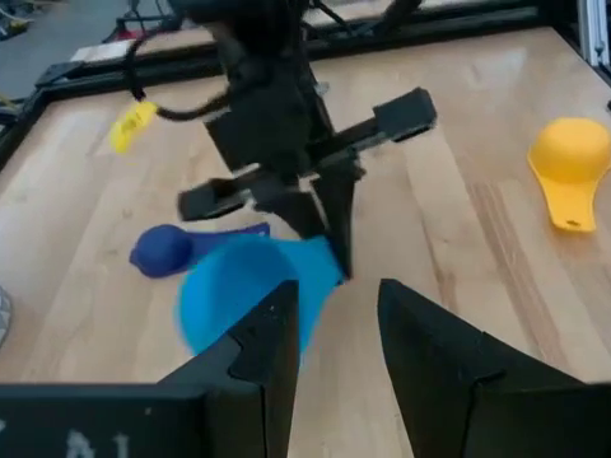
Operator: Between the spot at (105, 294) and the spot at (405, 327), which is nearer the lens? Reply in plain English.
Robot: The spot at (405, 327) is closer.
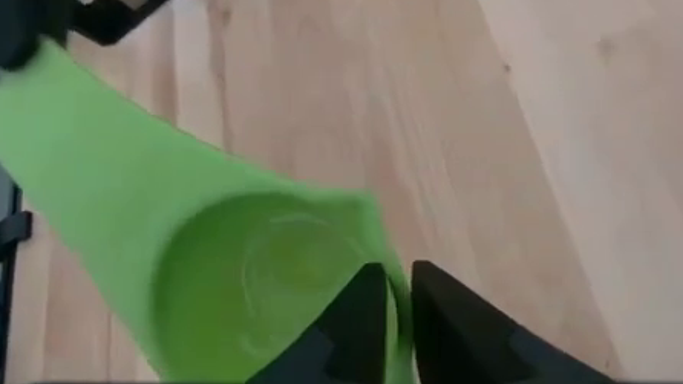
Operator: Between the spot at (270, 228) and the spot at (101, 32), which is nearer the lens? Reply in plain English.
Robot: The spot at (270, 228) is closer.
